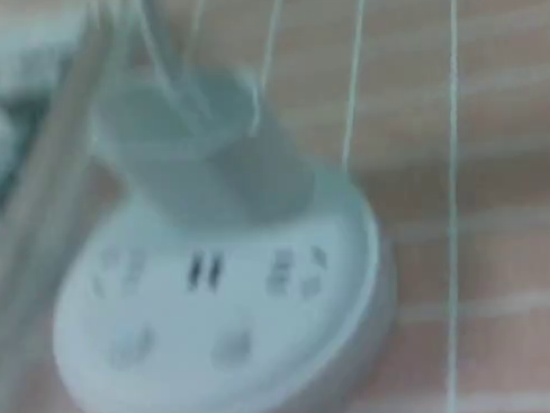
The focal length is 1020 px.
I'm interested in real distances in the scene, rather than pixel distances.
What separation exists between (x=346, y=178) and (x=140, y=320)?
0.094m

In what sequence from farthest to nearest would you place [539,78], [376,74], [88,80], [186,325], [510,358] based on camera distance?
[88,80] → [376,74] → [539,78] → [186,325] → [510,358]

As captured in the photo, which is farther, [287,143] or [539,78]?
[539,78]

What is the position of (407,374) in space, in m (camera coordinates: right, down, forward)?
(0.047, 0.059, 0.360)

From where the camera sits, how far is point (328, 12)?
50.3 cm

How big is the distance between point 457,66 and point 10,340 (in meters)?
0.223

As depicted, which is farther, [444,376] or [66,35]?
[66,35]

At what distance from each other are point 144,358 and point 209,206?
0.195 ft

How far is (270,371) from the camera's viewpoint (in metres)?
0.349

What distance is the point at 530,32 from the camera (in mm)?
439

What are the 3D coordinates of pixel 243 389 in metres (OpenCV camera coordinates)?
(-0.010, 0.062, 0.349)

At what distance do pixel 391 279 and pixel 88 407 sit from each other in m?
0.118

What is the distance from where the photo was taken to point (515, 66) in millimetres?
430

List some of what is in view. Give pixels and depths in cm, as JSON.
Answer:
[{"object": "lamp", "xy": [225, 310], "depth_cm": 37.1}]

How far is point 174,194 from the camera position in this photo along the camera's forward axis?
38.0 cm

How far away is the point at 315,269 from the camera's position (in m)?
0.367

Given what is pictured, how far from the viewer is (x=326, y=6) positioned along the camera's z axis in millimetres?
508

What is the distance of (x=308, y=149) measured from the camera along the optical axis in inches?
17.68
